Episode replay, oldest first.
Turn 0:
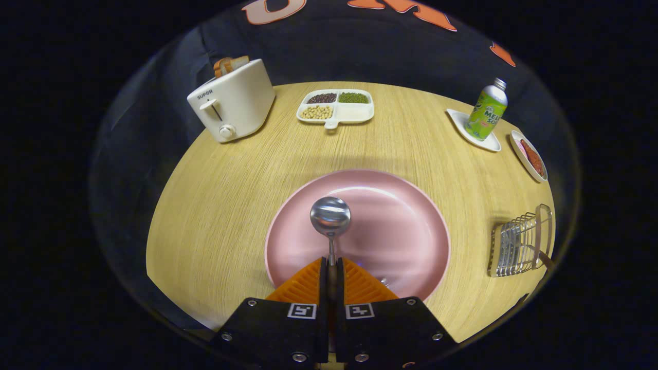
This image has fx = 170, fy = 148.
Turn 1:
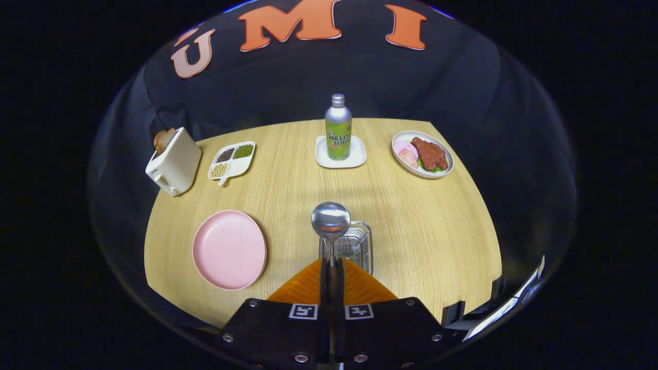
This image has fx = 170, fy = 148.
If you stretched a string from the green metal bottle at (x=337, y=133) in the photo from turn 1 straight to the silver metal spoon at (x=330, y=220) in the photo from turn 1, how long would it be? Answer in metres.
Approx. 0.260 meters
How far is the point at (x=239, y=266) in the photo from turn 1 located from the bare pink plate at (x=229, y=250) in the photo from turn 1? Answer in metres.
Approx. 0.049 meters
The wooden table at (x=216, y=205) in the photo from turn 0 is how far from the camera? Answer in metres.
Approx. 0.229 meters
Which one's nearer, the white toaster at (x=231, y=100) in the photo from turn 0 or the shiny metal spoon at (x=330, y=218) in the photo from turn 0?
The shiny metal spoon
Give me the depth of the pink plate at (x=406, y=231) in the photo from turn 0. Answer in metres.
Approx. 0.183 meters
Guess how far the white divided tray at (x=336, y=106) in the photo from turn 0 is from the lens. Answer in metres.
Approx. 0.306 meters
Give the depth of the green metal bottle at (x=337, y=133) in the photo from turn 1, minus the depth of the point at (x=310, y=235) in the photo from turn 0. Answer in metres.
0.156 meters
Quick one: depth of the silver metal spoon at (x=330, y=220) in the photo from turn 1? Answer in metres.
Approx. 0.156 meters
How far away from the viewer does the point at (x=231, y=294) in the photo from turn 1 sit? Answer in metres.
Approx. 0.243 meters
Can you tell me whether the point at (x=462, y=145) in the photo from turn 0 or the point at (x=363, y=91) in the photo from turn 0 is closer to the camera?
The point at (x=462, y=145) in the photo from turn 0
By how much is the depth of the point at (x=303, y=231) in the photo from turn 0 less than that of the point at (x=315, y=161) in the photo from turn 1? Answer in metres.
0.254 meters
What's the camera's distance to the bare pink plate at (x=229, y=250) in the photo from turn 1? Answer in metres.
Approx. 0.299 meters
